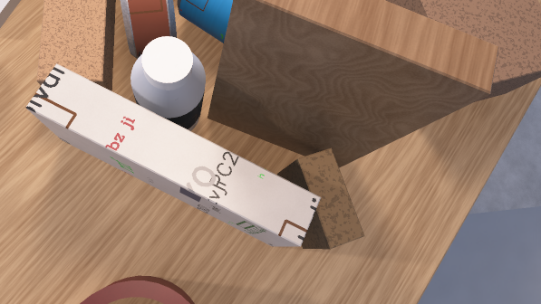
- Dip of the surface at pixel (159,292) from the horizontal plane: 0°
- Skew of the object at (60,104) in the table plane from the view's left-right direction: 25°
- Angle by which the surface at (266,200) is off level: 0°
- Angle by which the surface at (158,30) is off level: 59°
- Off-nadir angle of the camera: 16°
